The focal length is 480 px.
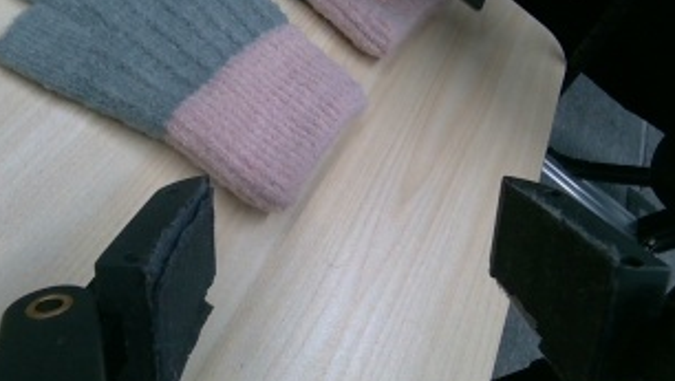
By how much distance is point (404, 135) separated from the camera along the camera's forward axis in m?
0.234

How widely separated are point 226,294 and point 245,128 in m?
0.059

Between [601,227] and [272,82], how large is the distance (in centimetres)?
13.8

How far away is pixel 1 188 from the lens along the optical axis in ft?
0.477

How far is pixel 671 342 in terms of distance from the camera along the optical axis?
68mm

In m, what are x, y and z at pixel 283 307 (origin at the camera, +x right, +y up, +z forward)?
(-0.020, -0.042, 0.173)

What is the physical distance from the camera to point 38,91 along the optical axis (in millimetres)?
162

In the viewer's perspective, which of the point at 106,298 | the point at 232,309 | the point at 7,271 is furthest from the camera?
the point at 232,309

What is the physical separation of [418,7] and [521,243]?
19.1 cm

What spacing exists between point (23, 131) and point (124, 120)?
0.033 m

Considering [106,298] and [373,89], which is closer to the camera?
[106,298]

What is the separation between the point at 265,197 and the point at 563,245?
0.349 ft

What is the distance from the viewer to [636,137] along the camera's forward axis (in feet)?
5.242

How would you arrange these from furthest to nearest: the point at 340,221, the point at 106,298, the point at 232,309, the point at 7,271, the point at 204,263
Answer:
the point at 340,221 → the point at 232,309 → the point at 7,271 → the point at 204,263 → the point at 106,298

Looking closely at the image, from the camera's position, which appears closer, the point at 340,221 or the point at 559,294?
the point at 559,294

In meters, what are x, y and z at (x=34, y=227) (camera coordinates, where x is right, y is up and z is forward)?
(-0.095, -0.012, 0.145)

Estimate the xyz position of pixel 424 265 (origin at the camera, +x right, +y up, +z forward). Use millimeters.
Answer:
(37, -32, 208)

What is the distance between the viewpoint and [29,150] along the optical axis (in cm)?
15.3

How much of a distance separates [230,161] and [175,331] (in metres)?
0.095

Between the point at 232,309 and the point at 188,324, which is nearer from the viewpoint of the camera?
the point at 188,324

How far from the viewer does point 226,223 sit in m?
0.175

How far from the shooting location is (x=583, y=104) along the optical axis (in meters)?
1.536

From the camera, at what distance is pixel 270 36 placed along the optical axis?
20.1cm
